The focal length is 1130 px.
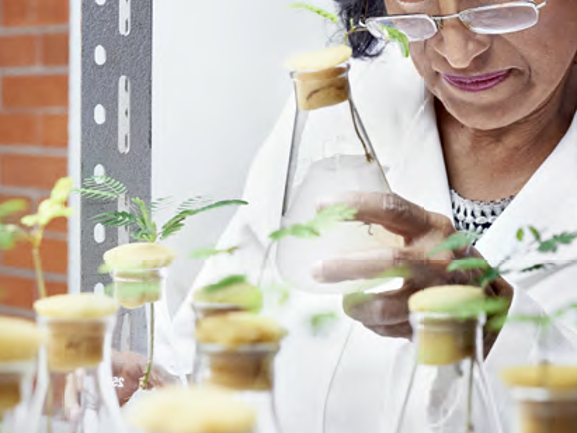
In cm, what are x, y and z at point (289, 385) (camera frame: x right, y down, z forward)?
(0, 11, 76)

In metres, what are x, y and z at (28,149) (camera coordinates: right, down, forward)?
(-0.63, -0.16, 2.74)

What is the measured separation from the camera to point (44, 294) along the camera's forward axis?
2.07 ft

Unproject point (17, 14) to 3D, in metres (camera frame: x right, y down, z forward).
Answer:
(-0.66, -0.49, 2.74)

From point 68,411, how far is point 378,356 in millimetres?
749

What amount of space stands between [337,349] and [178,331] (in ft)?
1.02

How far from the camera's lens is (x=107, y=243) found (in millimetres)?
1502

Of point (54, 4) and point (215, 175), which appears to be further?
point (54, 4)

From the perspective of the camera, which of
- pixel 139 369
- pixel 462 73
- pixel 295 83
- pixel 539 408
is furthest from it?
pixel 462 73

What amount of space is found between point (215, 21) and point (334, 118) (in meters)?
1.04

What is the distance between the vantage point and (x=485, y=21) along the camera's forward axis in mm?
1367

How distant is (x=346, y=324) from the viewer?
1316mm

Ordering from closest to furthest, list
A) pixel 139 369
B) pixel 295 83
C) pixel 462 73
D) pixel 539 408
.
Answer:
pixel 539 408 < pixel 295 83 < pixel 139 369 < pixel 462 73

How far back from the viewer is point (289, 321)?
0.65 metres

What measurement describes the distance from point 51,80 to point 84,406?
7.01ft

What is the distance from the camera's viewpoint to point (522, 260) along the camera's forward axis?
4.66 ft

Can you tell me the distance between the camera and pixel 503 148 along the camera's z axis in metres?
1.64

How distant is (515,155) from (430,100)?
6.1 inches

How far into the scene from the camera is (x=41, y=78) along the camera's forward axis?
106 inches

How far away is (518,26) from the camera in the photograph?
1360mm

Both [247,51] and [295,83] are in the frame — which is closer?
[295,83]

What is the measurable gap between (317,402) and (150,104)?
0.69 meters

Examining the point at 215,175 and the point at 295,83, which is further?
the point at 215,175
